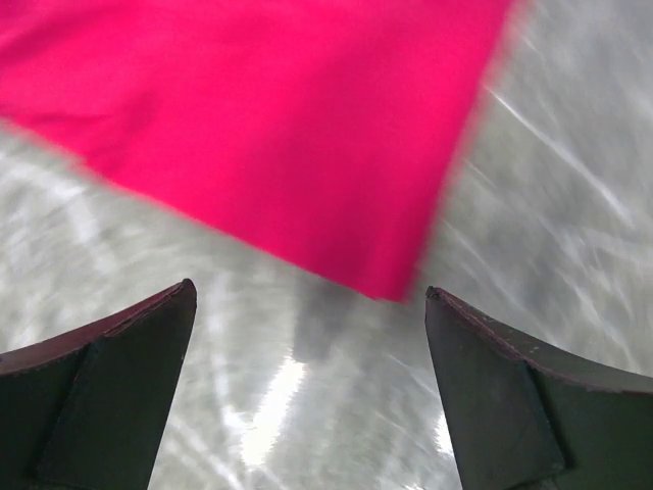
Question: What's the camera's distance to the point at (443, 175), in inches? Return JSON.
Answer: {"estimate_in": 9.6}

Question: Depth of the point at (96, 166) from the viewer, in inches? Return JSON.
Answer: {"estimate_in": 9.7}

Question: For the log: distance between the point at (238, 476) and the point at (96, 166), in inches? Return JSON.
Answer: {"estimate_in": 8.3}

